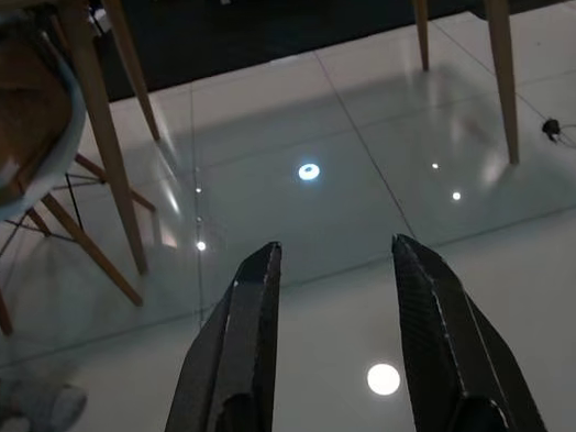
<question>Compare the depth of the point at (495, 199) and the point at (561, 275). Which is farther? Answer in a sentence.</question>
<answer>Comparing the point at (561, 275) and the point at (495, 199), the more distant object is the point at (495, 199).</answer>
<question>Give me the depth of the point at (449, 379). I need it in millimeters. Answer in a sentence.</question>
<answer>Measured from the camera, the point at (449, 379) is 71 millimeters away.</answer>
<question>Need the farther of the point at (150, 273) and the point at (198, 165) from the camera. Answer in a sentence.</question>
<answer>Between the point at (150, 273) and the point at (198, 165), the greater distance from the camera belongs to the point at (198, 165).</answer>
<question>Report the depth value at the point at (561, 259). I need it in millimeters. Answer in a sentence.</question>
<answer>The estimated depth of the point at (561, 259) from the camera is 924 millimeters.</answer>
